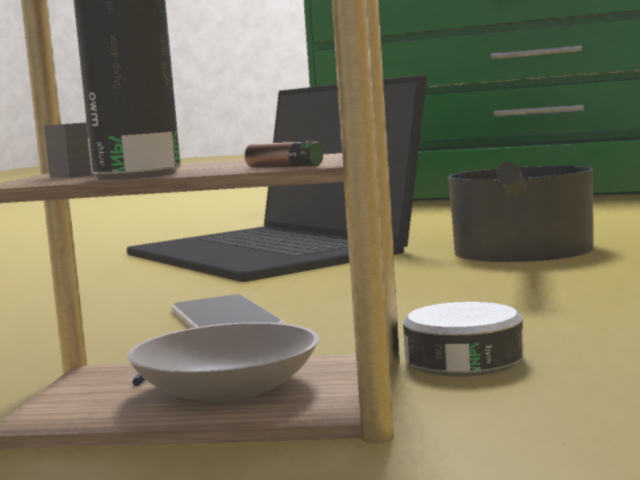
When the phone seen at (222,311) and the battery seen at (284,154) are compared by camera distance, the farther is the phone.
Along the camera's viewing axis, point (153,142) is 540 millimetres out.
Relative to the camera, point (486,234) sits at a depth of 1069 millimetres.
